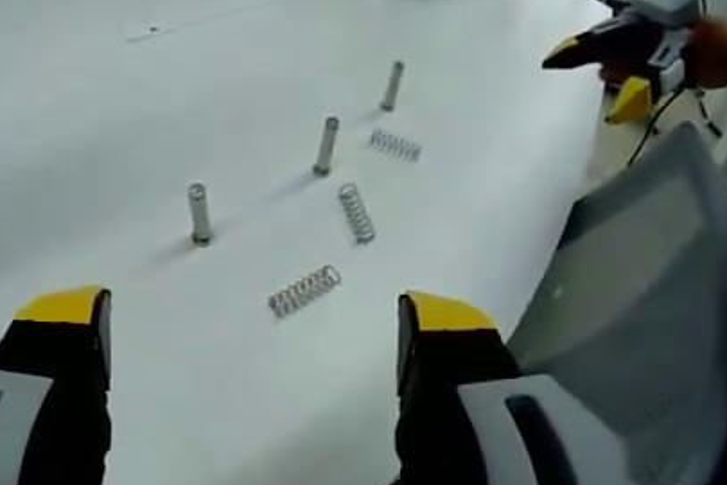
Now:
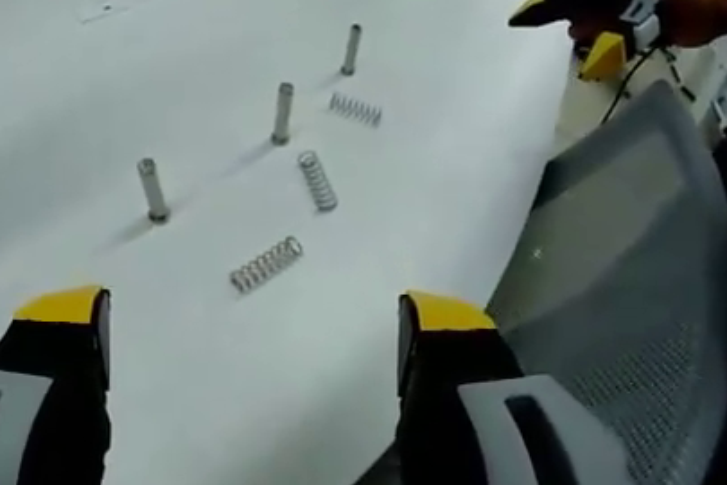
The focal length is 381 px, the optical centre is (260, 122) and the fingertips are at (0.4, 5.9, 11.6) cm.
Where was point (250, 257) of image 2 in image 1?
[289, 283]
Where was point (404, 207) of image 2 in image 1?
[438, 241]
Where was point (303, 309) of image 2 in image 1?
[337, 334]
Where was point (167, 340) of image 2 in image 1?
[202, 357]
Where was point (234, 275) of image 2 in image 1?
[273, 299]
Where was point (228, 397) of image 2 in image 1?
[257, 414]
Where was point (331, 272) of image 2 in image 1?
[364, 300]
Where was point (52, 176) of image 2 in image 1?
[95, 194]
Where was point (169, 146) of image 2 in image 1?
[213, 171]
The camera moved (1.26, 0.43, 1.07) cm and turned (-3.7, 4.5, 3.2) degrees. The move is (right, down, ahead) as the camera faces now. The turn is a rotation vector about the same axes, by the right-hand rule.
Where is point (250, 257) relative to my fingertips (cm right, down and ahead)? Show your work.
Match in image 1: (289, 283)
Lens distortion: too large to triangulate
Depth ~ 25.1 cm
Right of the camera ~ -0.7 cm
Down from the camera ~ 9.3 cm
Offset = (right, down, depth) - fingertips = (-0.7, 9.3, 25.1) - (0.4, 5.9, 11.6) = (-1.1, 3.4, 13.5) cm
Between the fingers? no
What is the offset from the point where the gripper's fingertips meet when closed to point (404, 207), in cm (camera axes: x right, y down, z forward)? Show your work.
Match in image 1: (438, 241)
Lens distortion: too large to triangulate
Depth ~ 28.5 cm
Right of the camera ~ 11.6 cm
Down from the camera ~ 6.8 cm
Offset = (right, down, depth) - fingertips = (11.6, 6.8, 28.5) - (0.4, 5.9, 11.6) = (11.2, 0.9, 16.9) cm
Between the fingers? no
